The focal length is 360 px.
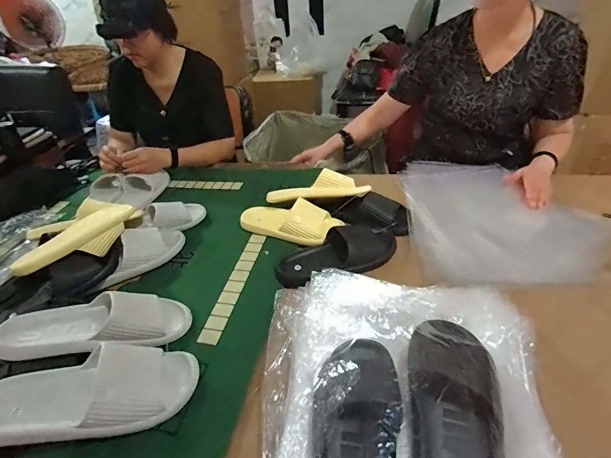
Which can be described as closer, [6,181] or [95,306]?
[95,306]

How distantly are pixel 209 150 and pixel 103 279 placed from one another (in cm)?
53.0

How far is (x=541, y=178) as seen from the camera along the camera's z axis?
2.843 ft

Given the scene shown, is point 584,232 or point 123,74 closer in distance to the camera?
point 584,232

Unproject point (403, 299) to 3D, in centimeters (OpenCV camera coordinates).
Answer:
(16.2, 11.7, 61.2)

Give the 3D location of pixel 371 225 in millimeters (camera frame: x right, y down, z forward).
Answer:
(144, -8, 813)

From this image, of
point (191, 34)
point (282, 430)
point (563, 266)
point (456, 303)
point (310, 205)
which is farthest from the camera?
point (191, 34)

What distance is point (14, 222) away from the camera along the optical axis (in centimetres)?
91.3

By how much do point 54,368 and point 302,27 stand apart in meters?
2.220

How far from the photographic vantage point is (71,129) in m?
1.692

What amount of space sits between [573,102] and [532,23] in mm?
227

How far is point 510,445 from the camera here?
17.18 inches

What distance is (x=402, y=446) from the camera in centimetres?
44.5

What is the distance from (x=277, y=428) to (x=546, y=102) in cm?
97.6

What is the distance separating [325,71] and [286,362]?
208.6 centimetres

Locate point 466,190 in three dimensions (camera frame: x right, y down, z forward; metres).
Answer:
(0.390, -0.095, 0.898)

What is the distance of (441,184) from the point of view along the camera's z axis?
0.930 m

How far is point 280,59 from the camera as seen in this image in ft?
7.197

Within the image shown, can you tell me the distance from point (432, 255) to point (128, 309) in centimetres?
57.3

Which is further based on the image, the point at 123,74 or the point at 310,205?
the point at 123,74

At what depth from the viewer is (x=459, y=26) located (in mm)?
958

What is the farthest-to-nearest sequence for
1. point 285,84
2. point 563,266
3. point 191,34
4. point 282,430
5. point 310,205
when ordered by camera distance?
point 285,84, point 191,34, point 310,205, point 563,266, point 282,430

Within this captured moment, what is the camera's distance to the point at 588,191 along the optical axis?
0.893m
